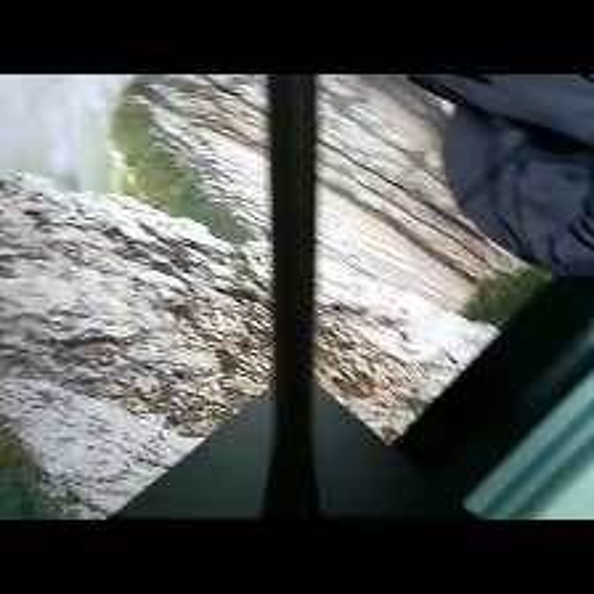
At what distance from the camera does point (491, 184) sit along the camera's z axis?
1.228 ft

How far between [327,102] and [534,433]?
251 millimetres

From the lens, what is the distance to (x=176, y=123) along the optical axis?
14.88 inches

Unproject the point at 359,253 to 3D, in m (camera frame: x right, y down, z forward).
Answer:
(0.051, -0.033, 0.396)

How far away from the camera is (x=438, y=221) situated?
0.39m

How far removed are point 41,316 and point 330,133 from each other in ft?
0.68

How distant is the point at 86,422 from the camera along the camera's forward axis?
398 millimetres

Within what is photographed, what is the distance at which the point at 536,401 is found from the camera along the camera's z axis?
412 mm

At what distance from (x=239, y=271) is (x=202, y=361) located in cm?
6.0

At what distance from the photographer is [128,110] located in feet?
1.25

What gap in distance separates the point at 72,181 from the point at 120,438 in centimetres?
16.1

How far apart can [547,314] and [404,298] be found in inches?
3.51

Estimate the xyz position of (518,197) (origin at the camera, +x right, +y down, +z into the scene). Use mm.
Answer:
(141, -64, 373)

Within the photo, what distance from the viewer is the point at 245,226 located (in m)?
0.38

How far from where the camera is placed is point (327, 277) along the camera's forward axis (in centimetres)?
40.1

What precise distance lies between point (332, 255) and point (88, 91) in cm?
17.8

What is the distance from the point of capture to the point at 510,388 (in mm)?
412

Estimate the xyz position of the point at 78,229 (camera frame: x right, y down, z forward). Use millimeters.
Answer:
(-122, -47, 389)
